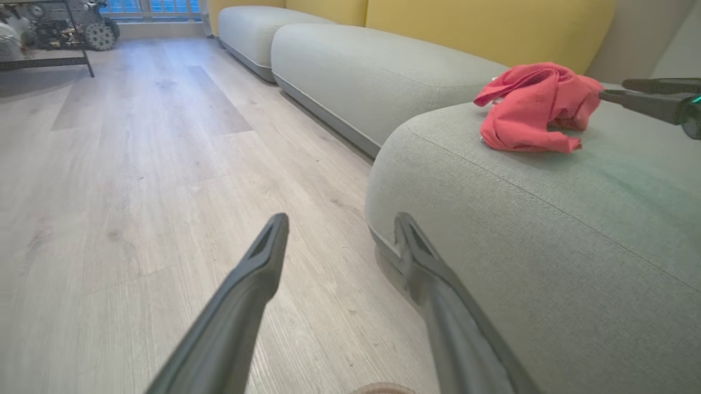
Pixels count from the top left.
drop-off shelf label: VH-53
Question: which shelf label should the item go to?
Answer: shelf VH-53

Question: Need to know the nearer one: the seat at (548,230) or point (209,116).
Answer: the seat at (548,230)

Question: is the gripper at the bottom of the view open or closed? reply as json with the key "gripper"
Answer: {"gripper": "open"}

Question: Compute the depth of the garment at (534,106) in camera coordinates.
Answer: 34.8 centimetres

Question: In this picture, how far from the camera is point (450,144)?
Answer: 41.4 centimetres

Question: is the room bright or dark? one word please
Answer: bright

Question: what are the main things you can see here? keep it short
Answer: sofa, crumpled cloth, wood floor, gripper fingers

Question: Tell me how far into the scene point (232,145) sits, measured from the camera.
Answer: 103.4 centimetres

